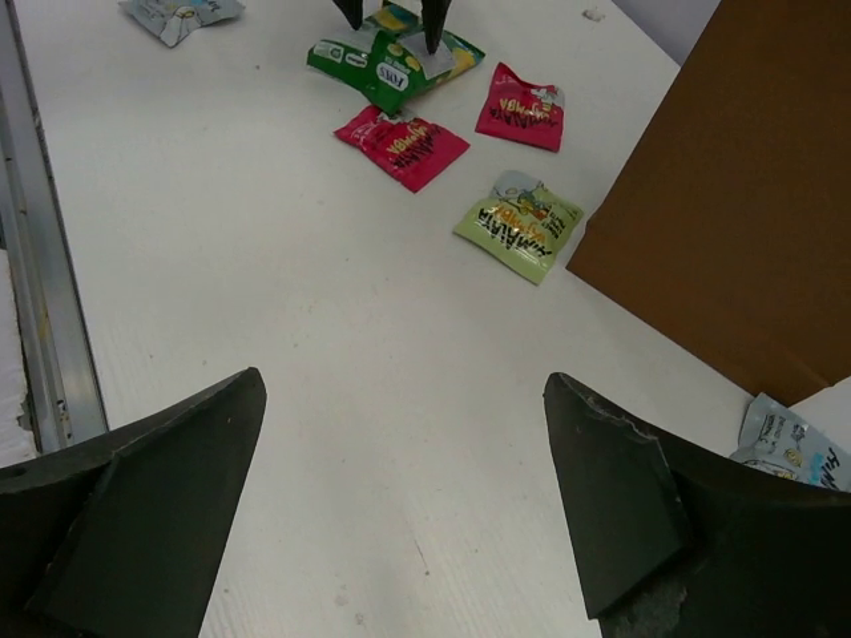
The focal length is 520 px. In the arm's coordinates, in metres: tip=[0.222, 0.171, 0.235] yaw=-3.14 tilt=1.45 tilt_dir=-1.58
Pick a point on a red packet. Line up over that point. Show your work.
Red packet: at (412, 146)
Where the gripper would land: (368, 531)
Error right in the image ≈ 0.018 m
Error up in the image ≈ 0.350 m
Image right, in the arm's axes = (cos(yaw), sin(yaw)) = (cos(-3.14), sin(-3.14)) = (-1.000, -0.002)
Image up, in the arm's axes = (-sin(yaw), cos(yaw)) = (0.002, -1.000)
Move = error right × image right + error up × image up = 0.018 × (-1.000, -0.002) + 0.350 × (0.002, -1.000) = (-0.017, -0.350) m
Target = tip + move = (0.222, 0.171) + (-0.017, -0.350) = (0.205, -0.179) m
Distance to move = √((-0.017)² + (-0.350)²) = 0.350 m
Already lined up (within 0.02 m)? 0.350 ≥ 0.02, so no
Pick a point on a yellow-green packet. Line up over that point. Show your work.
Yellow-green packet: at (524, 222)
Where the gripper would land: (368, 531)
Error right in the image ≈ 0.121 m
Error up in the image ≈ 0.266 m
Image right, in the arm's axes = (cos(yaw), sin(yaw)) = (cos(-3.14), sin(-3.14)) = (-1.000, -0.002)
Image up, in the arm's axes = (-sin(yaw), cos(yaw)) = (0.002, -1.000)
Move = error right × image right + error up × image up = 0.121 × (-1.000, -0.002) + 0.266 × (0.002, -1.000) = (-0.120, -0.266) m
Target = tip + move = (0.222, 0.171) + (-0.120, -0.266) = (0.102, -0.095) m
Distance to move = √((-0.120)² + (-0.266)²) = 0.292 m
Already lined up (within 0.02 m)? 0.292 ≥ 0.02, so no
